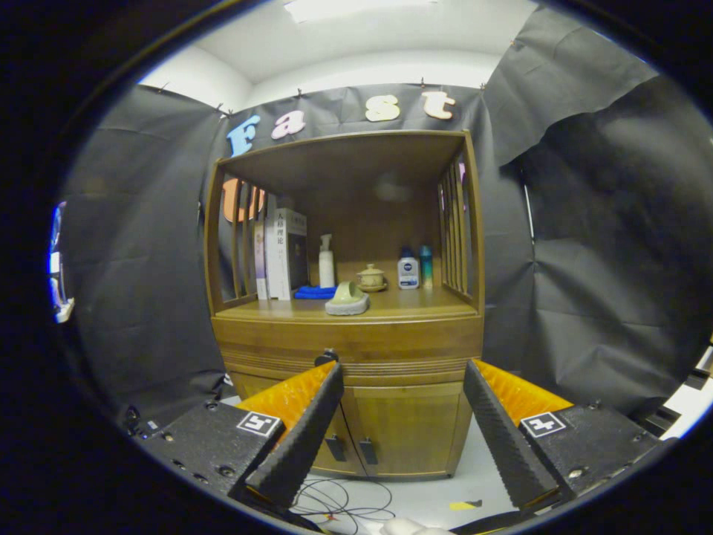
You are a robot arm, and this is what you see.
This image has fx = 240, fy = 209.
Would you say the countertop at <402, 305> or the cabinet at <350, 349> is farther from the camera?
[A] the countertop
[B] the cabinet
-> A
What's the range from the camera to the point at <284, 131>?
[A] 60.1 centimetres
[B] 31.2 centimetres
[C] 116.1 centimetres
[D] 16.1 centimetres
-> C
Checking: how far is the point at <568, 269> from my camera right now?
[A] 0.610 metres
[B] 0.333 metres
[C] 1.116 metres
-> A
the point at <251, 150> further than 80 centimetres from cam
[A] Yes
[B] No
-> A
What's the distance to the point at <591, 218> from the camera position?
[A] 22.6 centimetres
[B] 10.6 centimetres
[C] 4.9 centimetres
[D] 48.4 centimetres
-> D
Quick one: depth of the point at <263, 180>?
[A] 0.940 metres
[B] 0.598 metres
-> B
